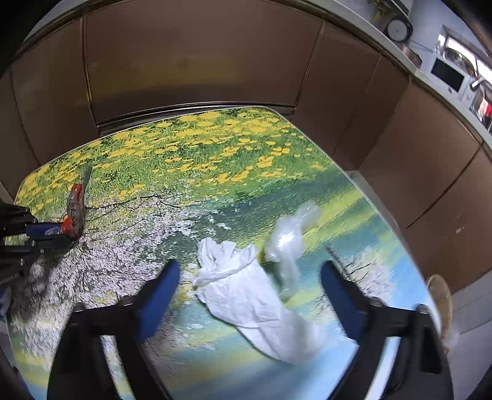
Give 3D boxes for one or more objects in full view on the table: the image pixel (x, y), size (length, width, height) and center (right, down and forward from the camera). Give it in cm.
white crumpled tissue: [232, 285]; [15.0, 6.4, 1.7]; [0.6, 8.6, 13.9] cm
clear plastic bag: [285, 246]; [9.2, 4.5, 3.2]; [4.4, 4.0, 17.3] cm

